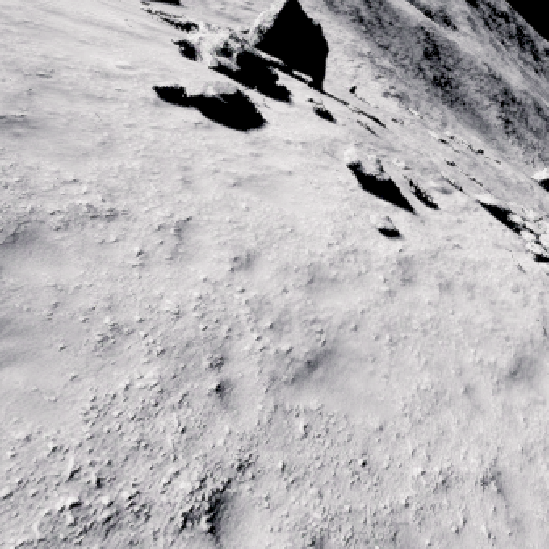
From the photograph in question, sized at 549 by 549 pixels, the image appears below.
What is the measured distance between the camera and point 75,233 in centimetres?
721

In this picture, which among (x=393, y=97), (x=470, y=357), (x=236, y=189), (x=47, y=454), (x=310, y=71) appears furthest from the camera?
(x=393, y=97)

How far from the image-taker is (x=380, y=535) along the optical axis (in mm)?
6069

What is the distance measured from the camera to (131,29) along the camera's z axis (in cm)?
1399

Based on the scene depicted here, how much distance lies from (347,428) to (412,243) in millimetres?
4851

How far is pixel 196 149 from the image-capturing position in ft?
32.9

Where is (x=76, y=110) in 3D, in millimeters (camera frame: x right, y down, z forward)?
(-3435, -2937, 9324)

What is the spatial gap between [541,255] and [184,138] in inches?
341

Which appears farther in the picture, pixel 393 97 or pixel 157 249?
pixel 393 97

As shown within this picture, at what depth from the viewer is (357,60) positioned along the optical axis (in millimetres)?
44385

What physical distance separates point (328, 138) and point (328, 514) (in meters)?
9.32

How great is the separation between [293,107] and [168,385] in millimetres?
9482

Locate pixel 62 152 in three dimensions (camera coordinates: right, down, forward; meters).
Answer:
(-3.23, -1.93, 8.28)

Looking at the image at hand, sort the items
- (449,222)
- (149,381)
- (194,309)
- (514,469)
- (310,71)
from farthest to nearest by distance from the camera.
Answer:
(310,71), (449,222), (514,469), (194,309), (149,381)

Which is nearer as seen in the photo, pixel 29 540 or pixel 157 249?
pixel 29 540

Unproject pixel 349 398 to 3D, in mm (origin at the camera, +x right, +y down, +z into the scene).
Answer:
(1061, 1647, 7162)

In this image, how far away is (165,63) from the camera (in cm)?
1242

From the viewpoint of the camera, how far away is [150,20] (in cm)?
1741

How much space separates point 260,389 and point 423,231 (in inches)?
242

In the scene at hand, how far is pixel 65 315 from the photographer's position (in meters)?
6.30

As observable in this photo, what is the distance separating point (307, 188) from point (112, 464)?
6.64 m

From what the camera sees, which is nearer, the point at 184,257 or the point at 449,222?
the point at 184,257

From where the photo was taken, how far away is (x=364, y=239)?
387 inches
